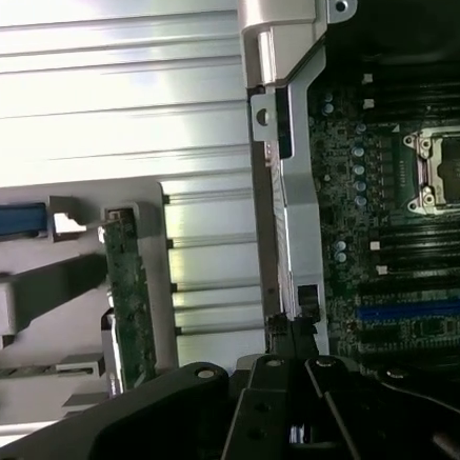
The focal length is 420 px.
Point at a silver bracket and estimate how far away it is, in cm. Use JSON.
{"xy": [262, 102], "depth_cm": 21.5}
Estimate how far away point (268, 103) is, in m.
0.215
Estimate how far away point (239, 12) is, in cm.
20.9
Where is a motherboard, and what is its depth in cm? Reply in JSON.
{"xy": [459, 180], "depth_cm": 34.9}
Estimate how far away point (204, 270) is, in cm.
37.0
